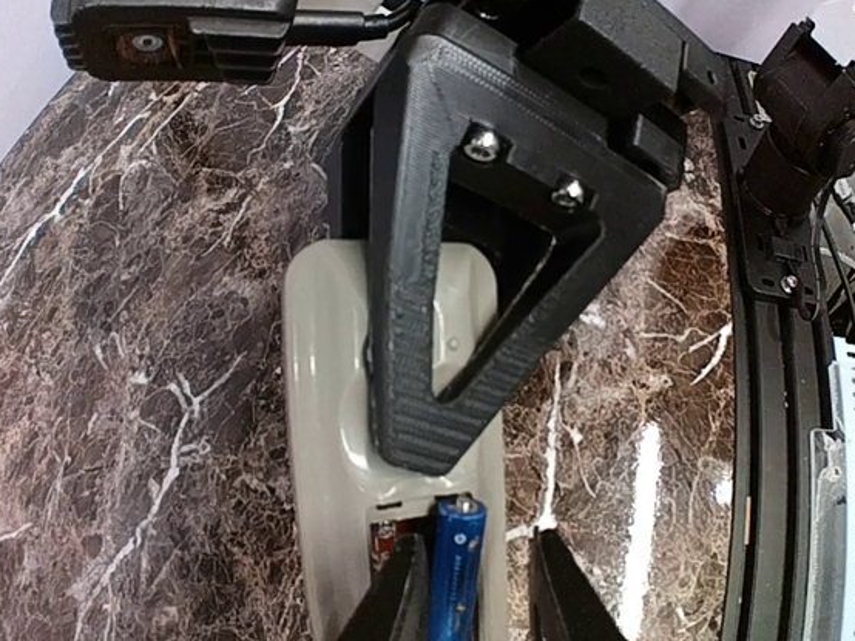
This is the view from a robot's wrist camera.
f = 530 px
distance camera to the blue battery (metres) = 0.10
